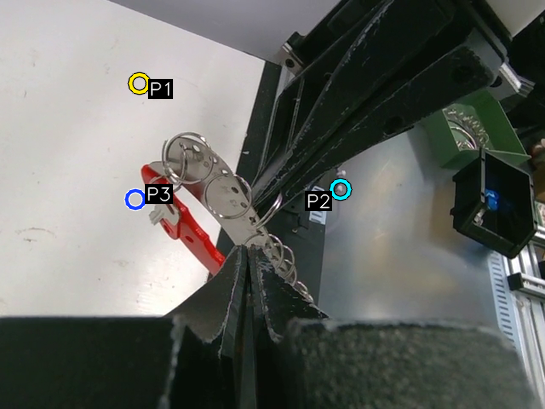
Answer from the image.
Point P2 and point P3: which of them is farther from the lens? point P2
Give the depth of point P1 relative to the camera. 62.3 centimeters
